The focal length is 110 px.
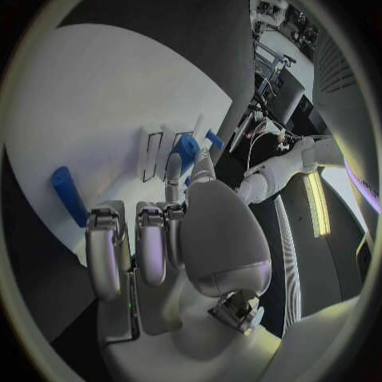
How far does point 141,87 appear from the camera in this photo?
0.068m

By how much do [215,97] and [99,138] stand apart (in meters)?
0.195

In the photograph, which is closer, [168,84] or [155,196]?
[168,84]

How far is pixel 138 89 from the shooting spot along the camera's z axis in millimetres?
67

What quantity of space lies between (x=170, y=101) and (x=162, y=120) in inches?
0.76

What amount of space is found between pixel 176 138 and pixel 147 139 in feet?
0.124

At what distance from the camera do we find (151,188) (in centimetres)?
17.8

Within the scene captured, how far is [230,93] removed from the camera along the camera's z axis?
217mm

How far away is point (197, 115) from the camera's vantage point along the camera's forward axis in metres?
0.162

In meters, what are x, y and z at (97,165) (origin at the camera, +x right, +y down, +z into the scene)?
(-0.082, -0.018, 0.072)

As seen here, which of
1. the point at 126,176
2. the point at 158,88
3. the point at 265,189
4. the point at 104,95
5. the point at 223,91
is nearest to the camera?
the point at 104,95

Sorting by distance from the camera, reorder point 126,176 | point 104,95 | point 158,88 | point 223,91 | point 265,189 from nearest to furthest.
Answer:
1. point 104,95
2. point 158,88
3. point 126,176
4. point 223,91
5. point 265,189

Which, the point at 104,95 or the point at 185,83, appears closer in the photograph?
the point at 104,95

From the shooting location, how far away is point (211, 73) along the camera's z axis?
0.408 feet

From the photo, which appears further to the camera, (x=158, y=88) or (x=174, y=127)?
(x=174, y=127)

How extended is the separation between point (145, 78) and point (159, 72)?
16 millimetres

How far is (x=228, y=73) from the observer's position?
15.7cm

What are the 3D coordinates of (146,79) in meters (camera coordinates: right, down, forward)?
(-0.036, -0.075, 0.067)

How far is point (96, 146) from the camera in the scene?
0.207ft

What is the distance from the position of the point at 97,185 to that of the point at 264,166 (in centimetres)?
44.2

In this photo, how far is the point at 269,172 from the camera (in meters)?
0.318

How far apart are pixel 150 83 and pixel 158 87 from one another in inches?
0.40

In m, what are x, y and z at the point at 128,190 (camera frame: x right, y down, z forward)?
(-0.082, 0.000, 0.128)
